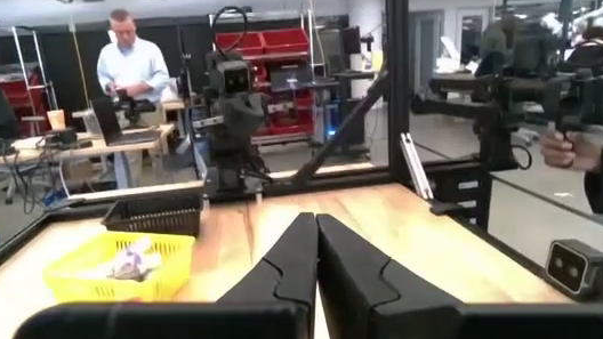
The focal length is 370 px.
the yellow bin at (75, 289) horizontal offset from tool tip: Left 24.4 cm
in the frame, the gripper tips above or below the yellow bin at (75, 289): Above
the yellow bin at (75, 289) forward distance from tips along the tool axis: 24.4 cm
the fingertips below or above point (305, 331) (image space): Above
